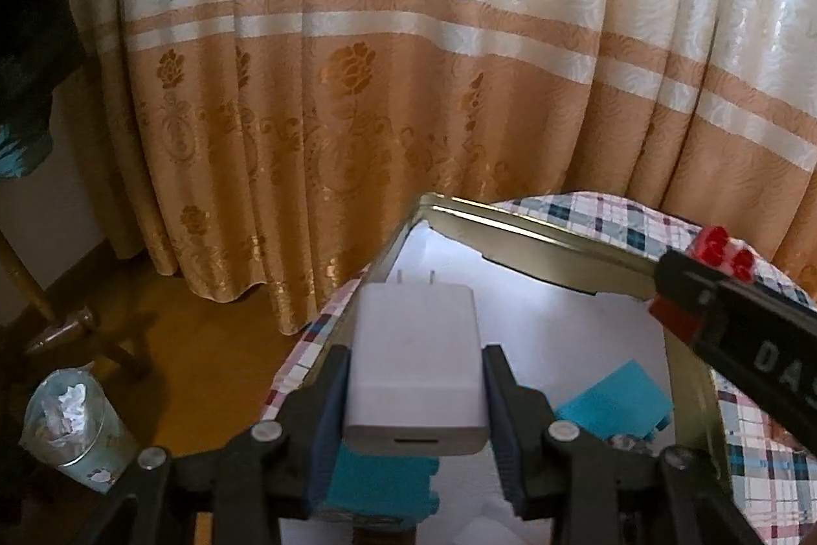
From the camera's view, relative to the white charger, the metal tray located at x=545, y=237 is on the right.
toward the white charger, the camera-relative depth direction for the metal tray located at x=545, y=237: closer
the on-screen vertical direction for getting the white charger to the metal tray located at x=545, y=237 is up
